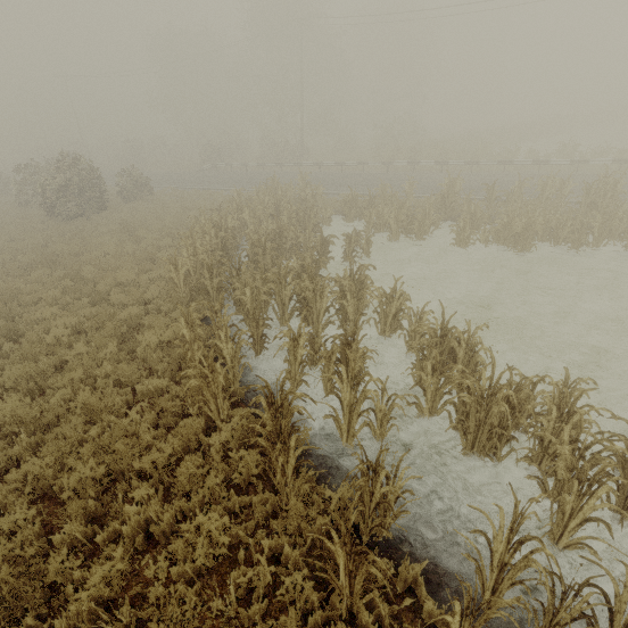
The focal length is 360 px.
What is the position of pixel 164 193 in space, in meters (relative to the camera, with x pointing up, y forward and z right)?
(9.48, 28.03, -11.88)

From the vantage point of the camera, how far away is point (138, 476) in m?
5.91

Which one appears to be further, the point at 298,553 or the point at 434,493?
the point at 434,493

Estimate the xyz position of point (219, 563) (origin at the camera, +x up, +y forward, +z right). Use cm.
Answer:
(-326, 472, -126)

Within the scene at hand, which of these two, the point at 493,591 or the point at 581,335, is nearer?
the point at 493,591

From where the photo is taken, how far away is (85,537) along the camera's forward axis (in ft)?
16.3

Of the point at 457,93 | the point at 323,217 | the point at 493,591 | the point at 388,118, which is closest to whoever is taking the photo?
the point at 493,591

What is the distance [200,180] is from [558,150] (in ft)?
89.9

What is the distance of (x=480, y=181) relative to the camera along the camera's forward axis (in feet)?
73.8

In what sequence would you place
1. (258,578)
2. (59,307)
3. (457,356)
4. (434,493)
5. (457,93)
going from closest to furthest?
(258,578) < (434,493) < (457,356) < (59,307) < (457,93)

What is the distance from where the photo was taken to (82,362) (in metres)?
8.07

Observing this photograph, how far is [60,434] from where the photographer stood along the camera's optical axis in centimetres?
622

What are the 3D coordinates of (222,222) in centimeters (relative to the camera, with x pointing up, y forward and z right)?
(366, 1431, -369)

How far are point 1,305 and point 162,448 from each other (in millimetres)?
8396

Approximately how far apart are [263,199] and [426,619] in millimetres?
16682

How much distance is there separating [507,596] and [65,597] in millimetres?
5411

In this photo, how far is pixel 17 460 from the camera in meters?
6.27

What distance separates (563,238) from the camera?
13.8 metres

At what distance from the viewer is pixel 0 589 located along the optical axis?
13.8ft

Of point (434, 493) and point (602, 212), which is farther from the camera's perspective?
point (602, 212)
